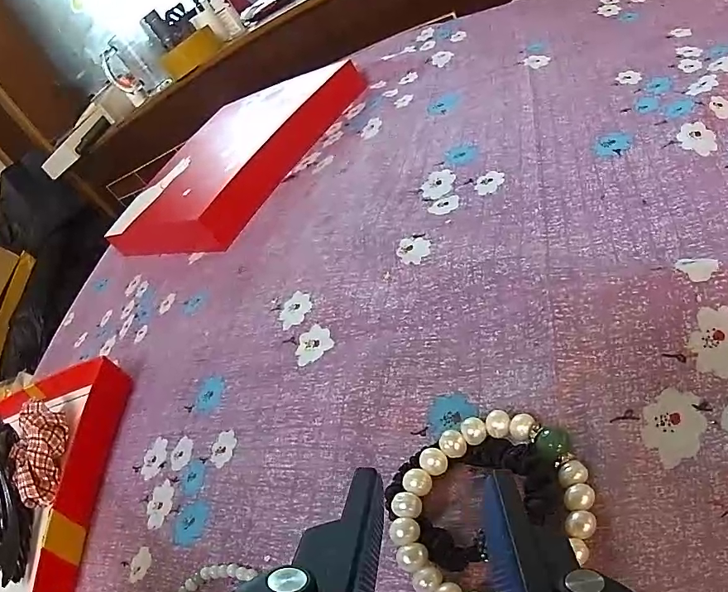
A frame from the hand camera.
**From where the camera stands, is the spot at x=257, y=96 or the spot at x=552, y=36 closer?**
spot at x=552, y=36

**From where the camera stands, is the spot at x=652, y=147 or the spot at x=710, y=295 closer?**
spot at x=710, y=295

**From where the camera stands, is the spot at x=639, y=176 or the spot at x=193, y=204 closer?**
spot at x=639, y=176

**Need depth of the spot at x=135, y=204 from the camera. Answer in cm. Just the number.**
53.8

